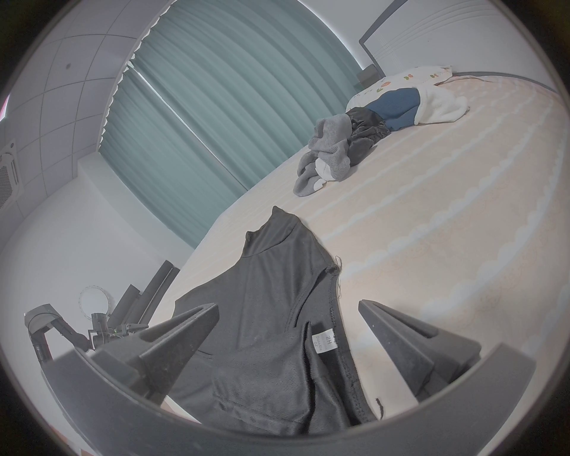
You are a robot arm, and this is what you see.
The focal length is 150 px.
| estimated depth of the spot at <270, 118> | 129.3 cm |
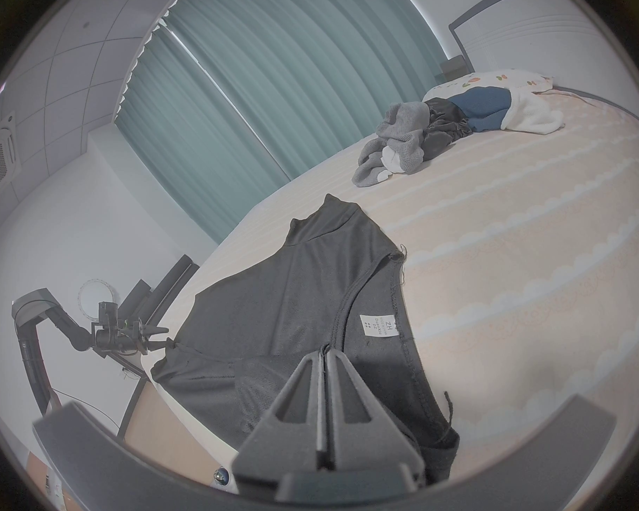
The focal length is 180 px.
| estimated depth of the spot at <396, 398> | 9.1 cm |
